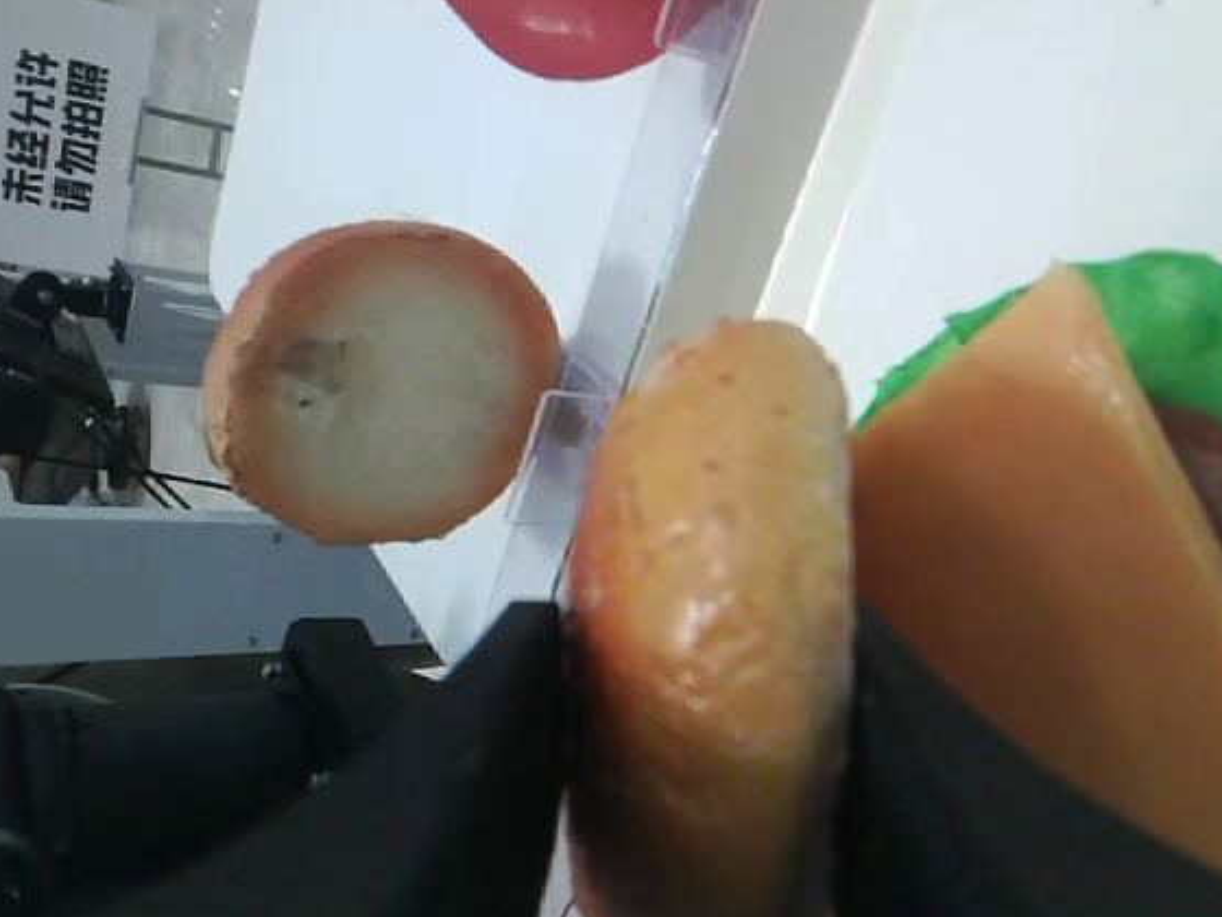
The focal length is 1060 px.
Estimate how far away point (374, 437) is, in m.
0.30
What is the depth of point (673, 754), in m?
0.09
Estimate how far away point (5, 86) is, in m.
2.65
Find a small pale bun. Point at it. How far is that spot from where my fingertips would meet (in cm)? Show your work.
Where the fingertips would meet: pixel (685, 669), depth ≈ 12.2 cm
Small pale bun: pixel (385, 359), depth ≈ 28.9 cm
Ahead = object depth − fingertip depth = 28.9 − 12.2 = 16.7 cm
Right of the fingertips ≈ -8.2 cm
Down from the fingertips ≈ -5.0 cm
Distance = √(ahead² + right² + down²) = √(16.7² + (-8.2)² + (-5.0)²) = 19.3 cm
